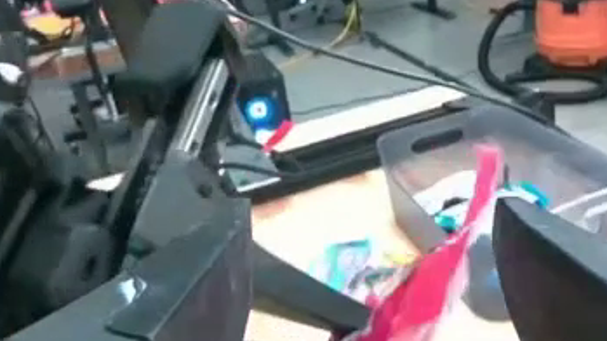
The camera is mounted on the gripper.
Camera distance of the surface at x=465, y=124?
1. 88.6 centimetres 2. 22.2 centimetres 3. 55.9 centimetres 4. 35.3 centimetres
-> 3. 55.9 centimetres
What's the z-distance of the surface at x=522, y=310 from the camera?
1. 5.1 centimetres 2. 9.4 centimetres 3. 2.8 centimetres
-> 2. 9.4 centimetres
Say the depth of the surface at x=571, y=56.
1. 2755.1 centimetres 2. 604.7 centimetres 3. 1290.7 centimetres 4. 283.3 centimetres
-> 4. 283.3 centimetres
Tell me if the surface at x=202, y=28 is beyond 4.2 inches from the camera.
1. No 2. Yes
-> 2. Yes
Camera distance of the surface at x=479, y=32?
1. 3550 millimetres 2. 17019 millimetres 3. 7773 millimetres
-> 1. 3550 millimetres
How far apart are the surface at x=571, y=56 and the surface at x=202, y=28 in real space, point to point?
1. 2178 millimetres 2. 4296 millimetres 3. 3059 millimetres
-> 3. 3059 millimetres
